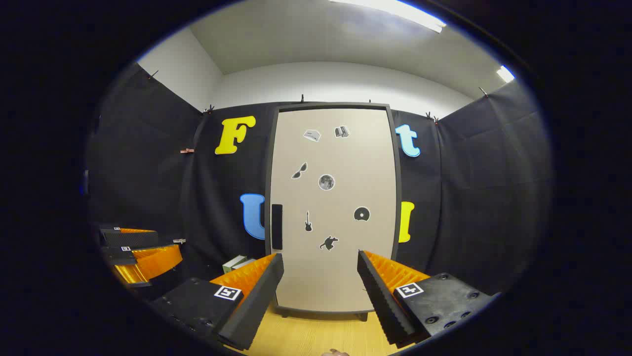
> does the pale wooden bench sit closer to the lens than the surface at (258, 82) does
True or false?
The camera can't see the pale wooden bench from here.
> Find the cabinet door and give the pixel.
(332, 207)
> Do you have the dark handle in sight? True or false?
true
